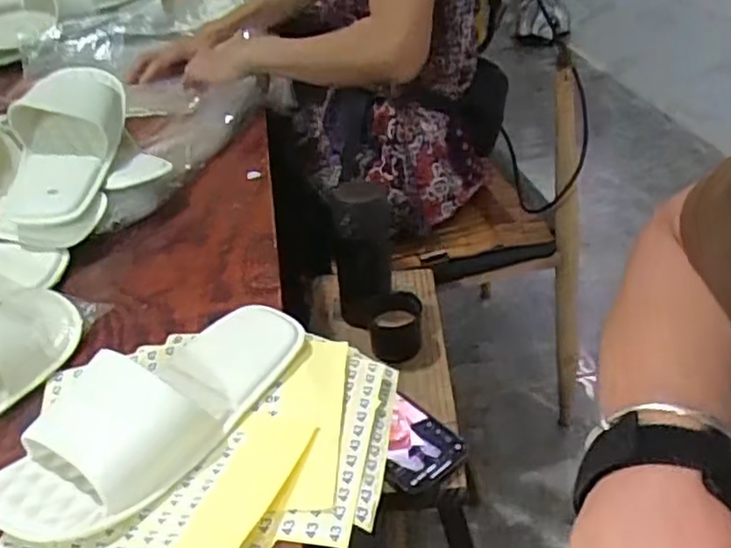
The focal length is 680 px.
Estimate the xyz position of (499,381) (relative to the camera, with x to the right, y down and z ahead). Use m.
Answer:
(0.282, 0.227, 1.443)

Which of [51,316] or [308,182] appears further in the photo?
[308,182]

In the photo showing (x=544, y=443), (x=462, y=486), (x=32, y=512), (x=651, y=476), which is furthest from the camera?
(x=544, y=443)

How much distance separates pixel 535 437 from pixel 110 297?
0.903 meters

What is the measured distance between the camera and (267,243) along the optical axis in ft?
2.198

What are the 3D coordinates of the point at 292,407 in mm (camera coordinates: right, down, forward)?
(-52, 94, 485)

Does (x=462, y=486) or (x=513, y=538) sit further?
(x=513, y=538)

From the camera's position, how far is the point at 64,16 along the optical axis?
125.4 centimetres

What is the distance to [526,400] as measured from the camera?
1.383 metres

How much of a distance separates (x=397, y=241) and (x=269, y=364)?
541 millimetres

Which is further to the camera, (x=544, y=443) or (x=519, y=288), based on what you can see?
(x=519, y=288)

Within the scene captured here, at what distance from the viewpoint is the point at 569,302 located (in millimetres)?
1163

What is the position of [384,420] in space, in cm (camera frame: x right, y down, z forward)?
(1.4, 10.5, 49.1)

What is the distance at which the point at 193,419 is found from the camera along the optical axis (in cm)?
44.1

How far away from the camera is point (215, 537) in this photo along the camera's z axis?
0.399 metres

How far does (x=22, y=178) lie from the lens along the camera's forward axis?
2.224ft

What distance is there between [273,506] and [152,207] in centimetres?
41.6

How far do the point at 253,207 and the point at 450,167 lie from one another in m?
0.406

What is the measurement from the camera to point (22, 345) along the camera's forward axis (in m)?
0.527

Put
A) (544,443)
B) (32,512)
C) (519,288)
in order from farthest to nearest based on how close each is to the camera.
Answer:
(519,288)
(544,443)
(32,512)

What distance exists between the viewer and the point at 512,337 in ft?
4.997

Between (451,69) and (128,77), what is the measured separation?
1.745 ft

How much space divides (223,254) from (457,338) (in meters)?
0.943
